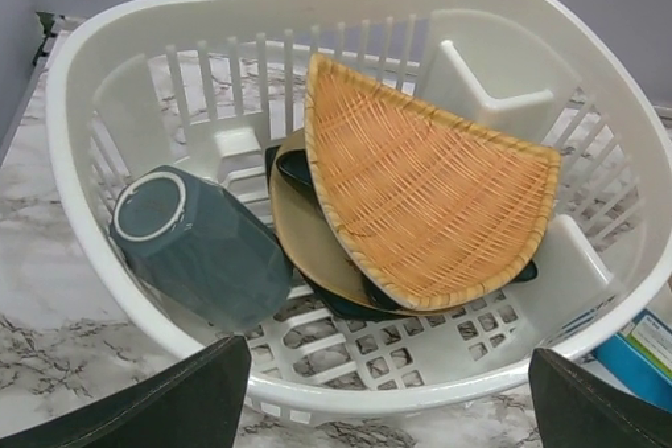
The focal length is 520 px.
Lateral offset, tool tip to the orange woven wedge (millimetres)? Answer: right by 27 mm
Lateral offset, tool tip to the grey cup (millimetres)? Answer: left by 117 mm
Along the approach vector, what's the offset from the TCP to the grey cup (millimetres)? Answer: 132 mm
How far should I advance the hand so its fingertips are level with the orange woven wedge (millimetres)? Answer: 274 mm
